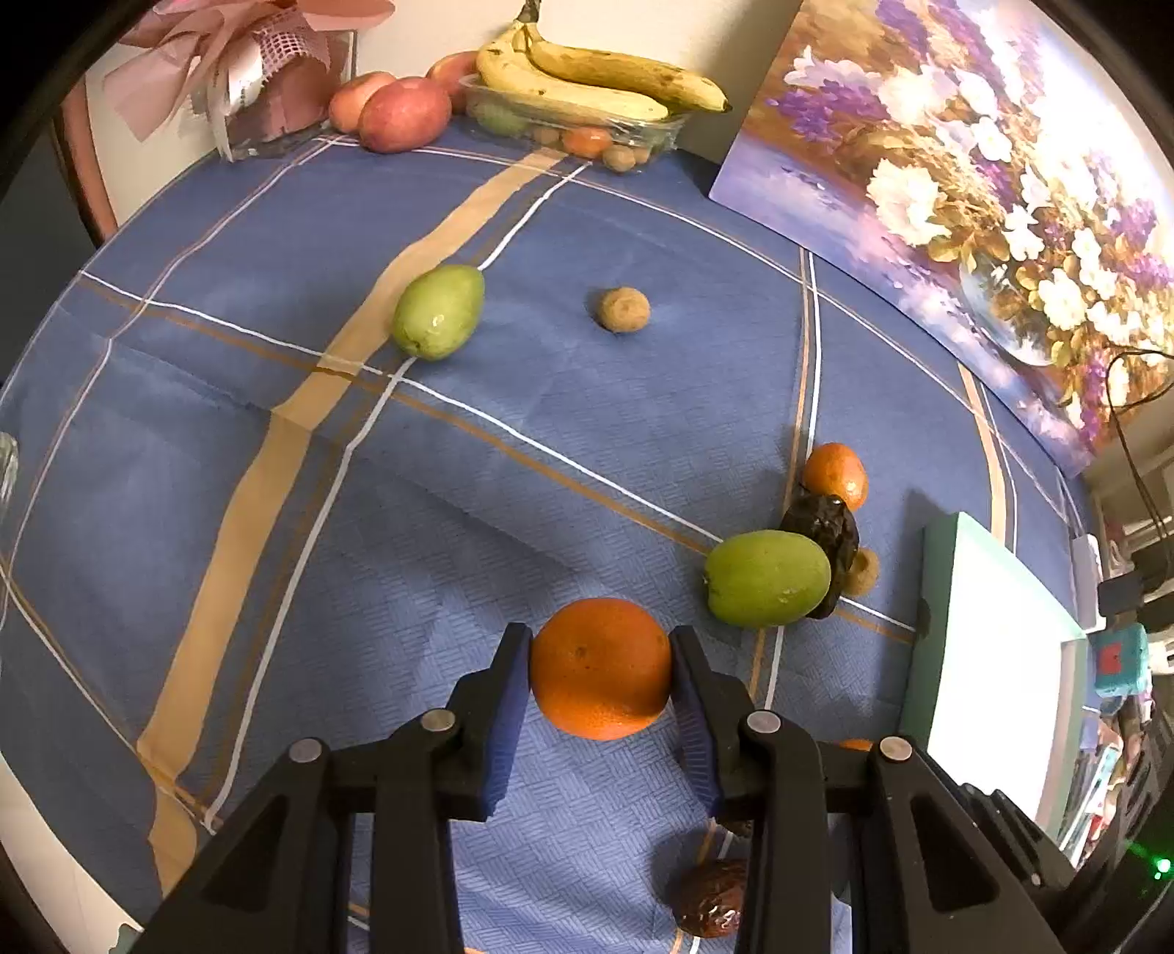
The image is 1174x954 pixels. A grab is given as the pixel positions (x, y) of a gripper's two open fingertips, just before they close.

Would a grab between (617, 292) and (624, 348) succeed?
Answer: Yes

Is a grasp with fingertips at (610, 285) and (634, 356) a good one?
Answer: Yes

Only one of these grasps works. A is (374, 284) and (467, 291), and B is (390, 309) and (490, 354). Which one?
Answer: B

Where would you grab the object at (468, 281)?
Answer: [[384, 318], [500, 332]]

